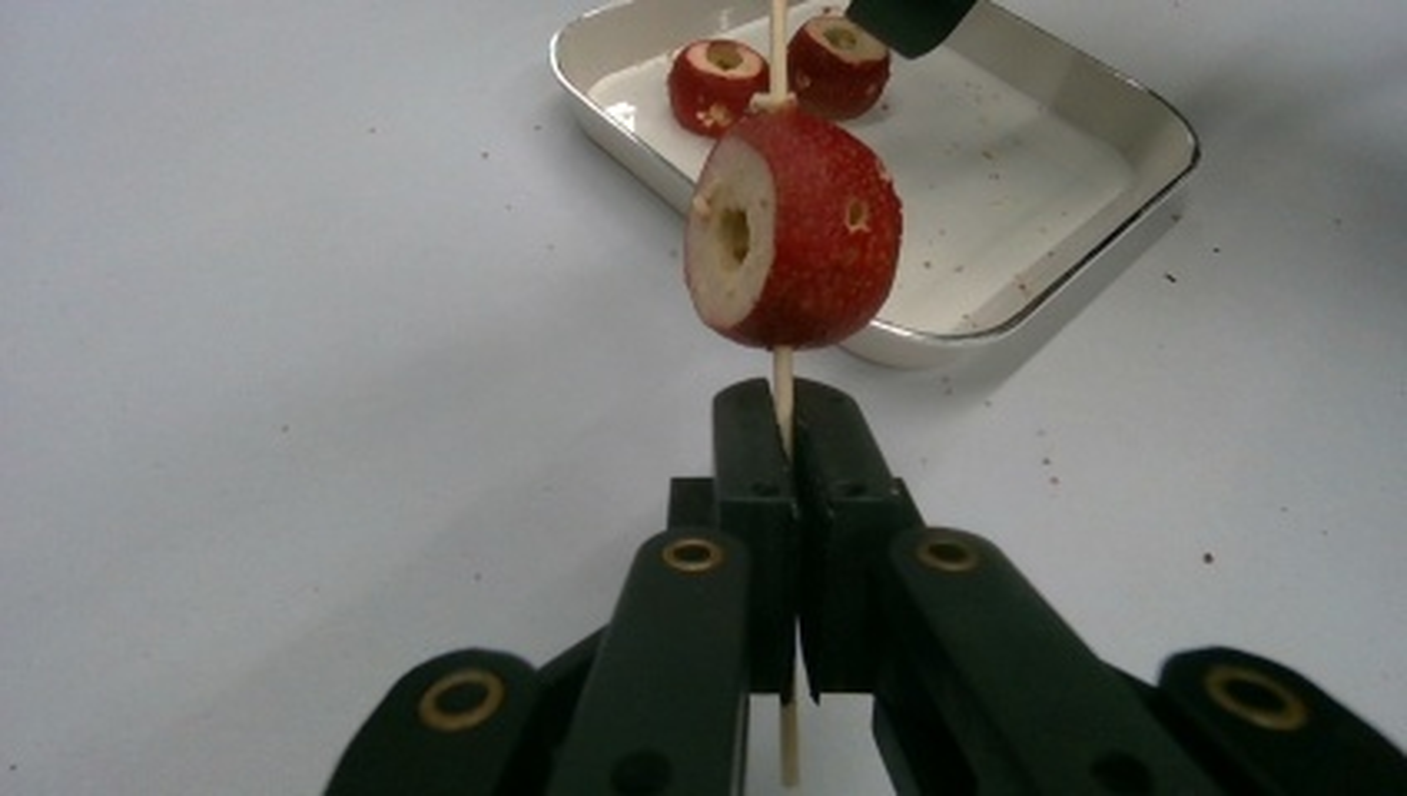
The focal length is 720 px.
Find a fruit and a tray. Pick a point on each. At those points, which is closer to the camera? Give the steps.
Fruit: at (794, 230), depth ≈ 7.5 cm
Tray: at (1036, 154), depth ≈ 22.3 cm
Comparison: 7.5 < 22.3
Closer: fruit
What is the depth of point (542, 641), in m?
0.125
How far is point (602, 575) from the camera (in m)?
0.133
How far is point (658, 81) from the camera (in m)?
0.222
